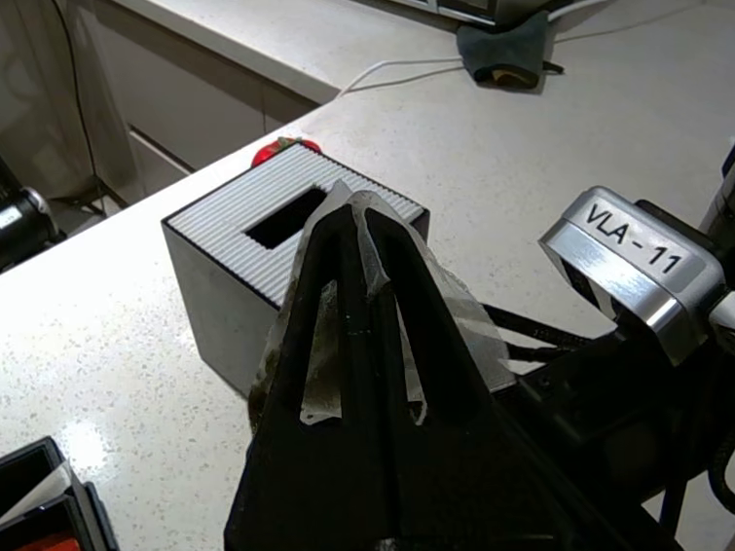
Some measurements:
The distance between the lens and the spot at <599, 90> is 82 centimeters.
The distance between the lens and the spot at <106, 38> is 133 centimeters.
The distance between the lens and the spot at <128, 248> is 62 centimeters.
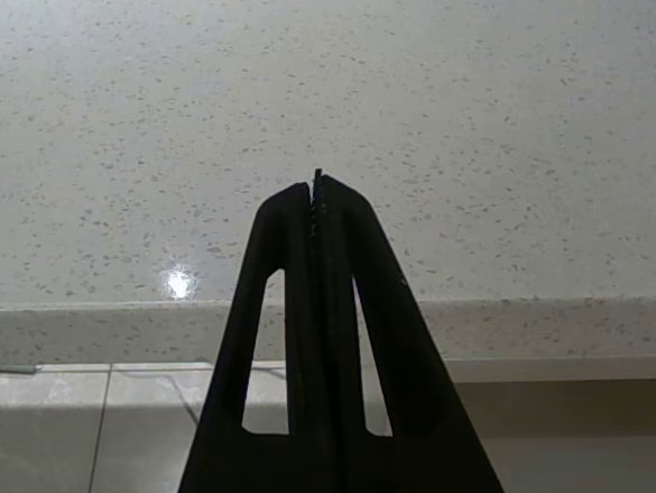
The distance between the lens and the spot at <515, 268> is 30 centimeters.
The distance between the lens and the spot at <444, 67> is 40 centimeters.
The distance between the lens and the spot at <493, 19> is 44 centimeters.
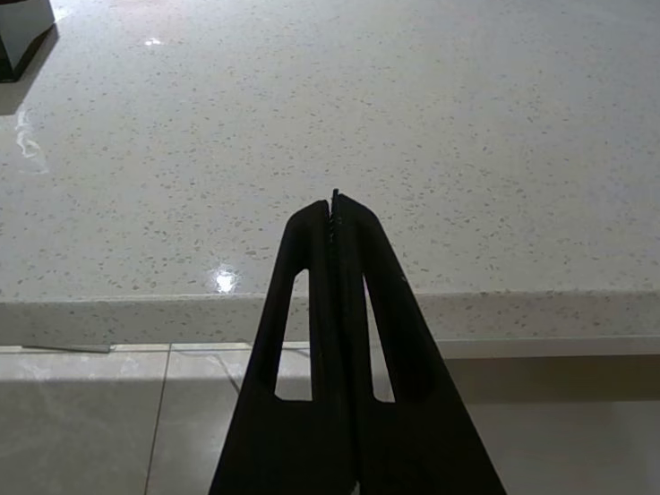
The distance between the lens and the spot at <503, 16> is 50 centimeters.
The distance between the lens and the spot at <523, 307> is 30 centimeters.
The distance between the lens and the spot at <219, 188> is 34 centimeters.
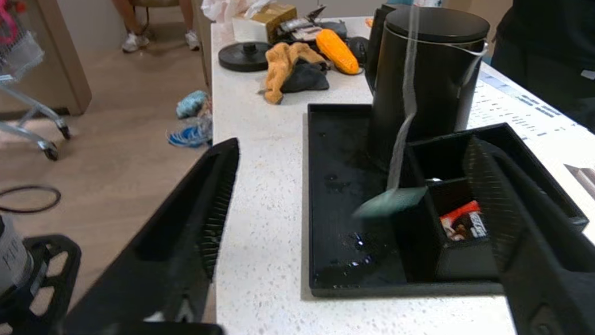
The distance between the lens and the spot at <27, 150> is 217 centimeters.
The distance between the lens and the spot at <267, 269> is 39 centimeters.
The distance between the lens and the spot at <97, 126> is 234 centimeters.
